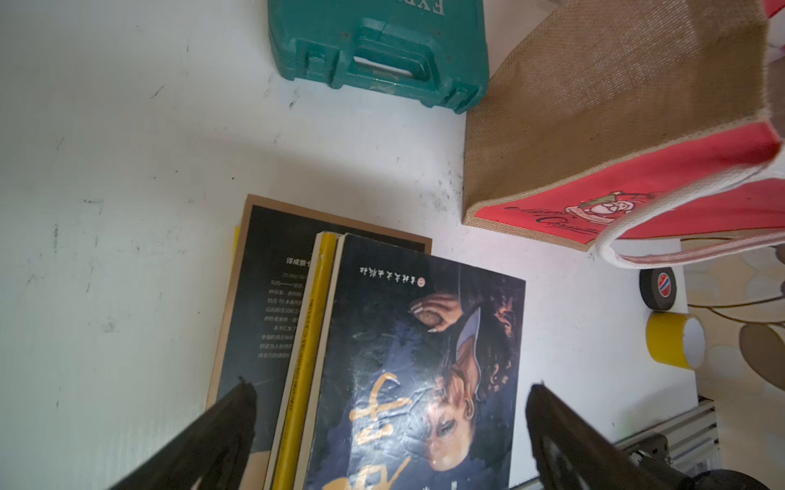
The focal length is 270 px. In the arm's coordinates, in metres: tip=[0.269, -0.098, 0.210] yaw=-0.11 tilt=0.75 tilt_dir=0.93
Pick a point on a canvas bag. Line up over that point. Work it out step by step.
Canvas bag: at (622, 138)
Going straight down, the gripper lands at: (349, 363)
Error right in the picture: about 0.203 m
Error up in the picture: about 0.144 m
Picture right, in the arm's axes = (cos(yaw), sin(yaw)) = (cos(-0.11), sin(-0.11)) = (0.994, -0.110)
Picture up, in the arm's axes = (-sin(yaw), cos(yaw)) = (0.110, 0.994)
Move = error right * picture right + error up * picture up = 0.203 * (0.994, -0.110) + 0.144 * (0.110, 0.994) = (0.218, 0.121) m
Goal = tip + move = (0.269, -0.098) + (0.218, 0.121) = (0.487, 0.023) m
Distance to move = sqrt(0.218^2 + 0.121^2) = 0.249 m
Lined up already (within 0.02 m)? 0.249 >= 0.02, so no
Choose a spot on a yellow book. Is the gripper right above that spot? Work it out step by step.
Yellow book: at (282, 466)
Going straight down, the gripper lands at: (349, 363)
Error right in the picture: about -0.027 m
Error up in the picture: about -0.054 m
Picture right, in the arm's axes = (cos(yaw), sin(yaw)) = (cos(-0.11), sin(-0.11)) = (0.994, -0.110)
Picture up, in the arm's axes = (-sin(yaw), cos(yaw)) = (0.110, 0.994)
Move = error right * picture right + error up * picture up = -0.027 * (0.994, -0.110) + (-0.054) * (0.110, 0.994) = (-0.033, -0.051) m
Goal = tip + move = (0.269, -0.098) + (-0.033, -0.051) = (0.236, -0.149) m
Distance to move = sqrt((-0.033)^2 + (-0.051)^2) = 0.061 m
Lined up (within 0.02 m)? 0.061 >= 0.02, so no
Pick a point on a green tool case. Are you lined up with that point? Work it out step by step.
Green tool case: at (407, 48)
Going straight down, the gripper lands at: (349, 363)
Error right in the picture: about 0.084 m
Error up in the picture: about 0.280 m
Picture right, in the arm's axes = (cos(yaw), sin(yaw)) = (cos(-0.11), sin(-0.11)) = (0.994, -0.110)
Picture up, in the arm's axes = (-sin(yaw), cos(yaw)) = (0.110, 0.994)
Move = error right * picture right + error up * picture up = 0.084 * (0.994, -0.110) + 0.280 * (0.110, 0.994) = (0.114, 0.269) m
Goal = tip + move = (0.269, -0.098) + (0.114, 0.269) = (0.383, 0.171) m
Distance to move = sqrt(0.114^2 + 0.269^2) = 0.292 m
Lined up (within 0.02 m)? 0.292 >= 0.02, so no
